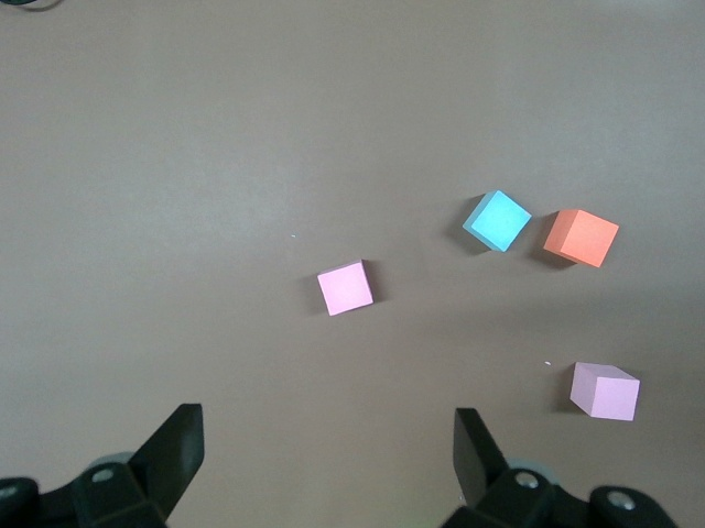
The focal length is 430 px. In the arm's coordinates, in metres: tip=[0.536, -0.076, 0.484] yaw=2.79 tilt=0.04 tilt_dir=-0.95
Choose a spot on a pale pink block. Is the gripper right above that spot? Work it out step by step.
Pale pink block: at (344, 285)
Spot straight below the gripper: (359, 293)
Gap right in the image ≈ -0.020 m
Gap up in the image ≈ 0.012 m
Image right, in the arm's axes = (cos(yaw), sin(yaw)) = (cos(2.79), sin(2.79)) = (-0.939, 0.344)
Image up, in the arm's axes = (-sin(yaw), cos(yaw)) = (-0.344, -0.939)
Move = gap right * image right + gap up * image up = -0.020 * (-0.939, 0.344) + 0.012 * (-0.344, -0.939) = (0.015, -0.018) m
Target = tip + move = (0.536, -0.076) + (0.015, -0.018) = (0.551, -0.094) m
Length of the move = sqrt(0.015^2 + (-0.018)^2) = 0.023 m
Lined up (within 0.02 m)? 0.023 >= 0.02, so no
